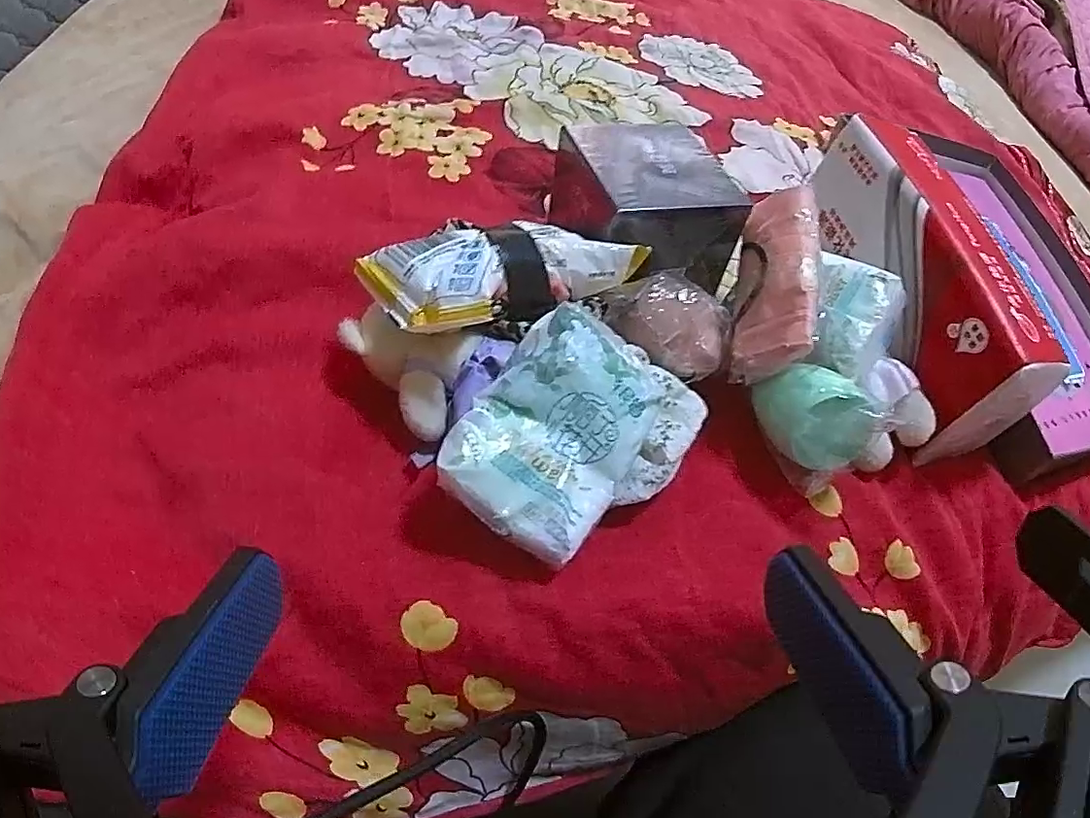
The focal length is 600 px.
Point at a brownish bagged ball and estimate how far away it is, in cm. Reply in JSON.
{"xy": [680, 323], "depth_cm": 24.4}
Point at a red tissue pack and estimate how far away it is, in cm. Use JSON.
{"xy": [951, 276], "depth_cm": 23.0}
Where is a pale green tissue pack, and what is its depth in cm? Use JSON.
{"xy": [567, 434], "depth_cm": 20.0}
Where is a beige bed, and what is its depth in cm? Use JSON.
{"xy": [78, 89], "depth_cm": 35.7}
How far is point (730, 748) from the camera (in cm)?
21.0
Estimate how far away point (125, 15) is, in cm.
44.4
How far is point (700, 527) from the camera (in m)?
0.219
